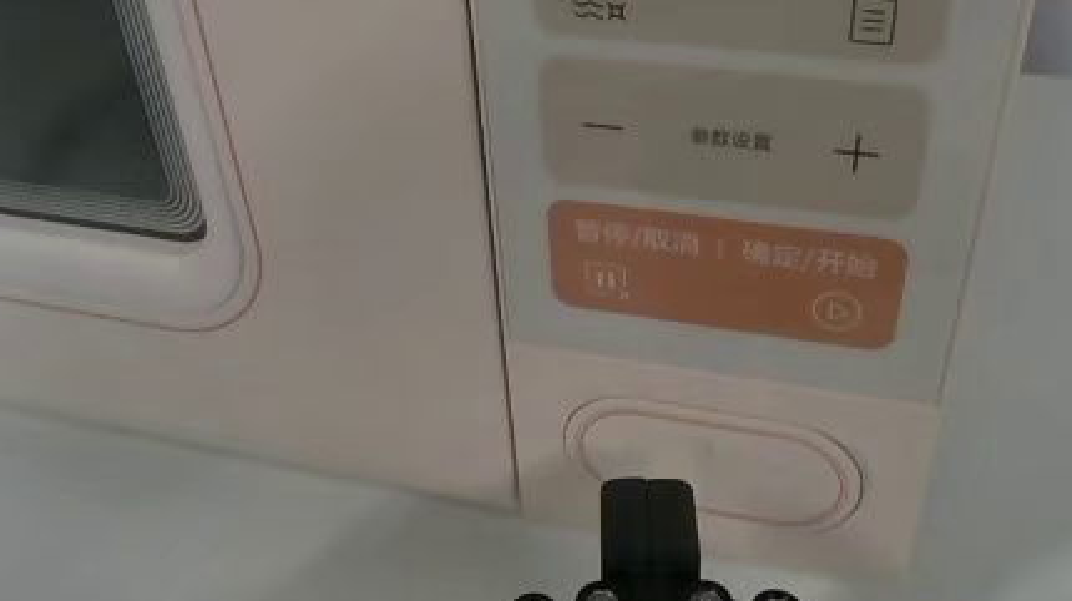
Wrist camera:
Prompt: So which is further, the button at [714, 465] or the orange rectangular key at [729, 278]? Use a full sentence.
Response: Between the button at [714, 465] and the orange rectangular key at [729, 278], the one lying at greater depth is the button.

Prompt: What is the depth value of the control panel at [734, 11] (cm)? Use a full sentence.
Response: The control panel at [734, 11] lies at roughly 14.0 centimeters from the camera.

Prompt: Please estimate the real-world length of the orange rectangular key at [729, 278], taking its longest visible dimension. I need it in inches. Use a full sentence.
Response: The overall length of the orange rectangular key at [729, 278] works out to 2.3 inches.

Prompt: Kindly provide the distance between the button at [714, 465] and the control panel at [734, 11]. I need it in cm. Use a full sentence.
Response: The distance of the button at [714, 465] from the control panel at [734, 11] is about 9.5 centimeters.

